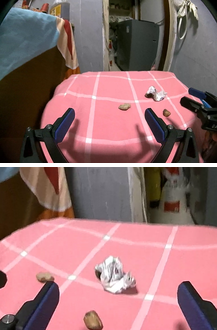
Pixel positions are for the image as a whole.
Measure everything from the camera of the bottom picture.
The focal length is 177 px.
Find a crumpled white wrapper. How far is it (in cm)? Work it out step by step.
Position in the image: (115, 278)
Endpoints: (103, 261), (124, 291)
Apparent size = √((124 - 103)² + (291 - 261)²) = 37 px
Real size ≈ 4.4 cm
Depth = focal length · real size / apparent size = 177 · 4.4 / 37 = 21.0 cm
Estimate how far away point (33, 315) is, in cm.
7.3
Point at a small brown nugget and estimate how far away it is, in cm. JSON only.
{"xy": [93, 321], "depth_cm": 15.2}
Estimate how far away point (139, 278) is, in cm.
21.3
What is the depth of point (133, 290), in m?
0.197
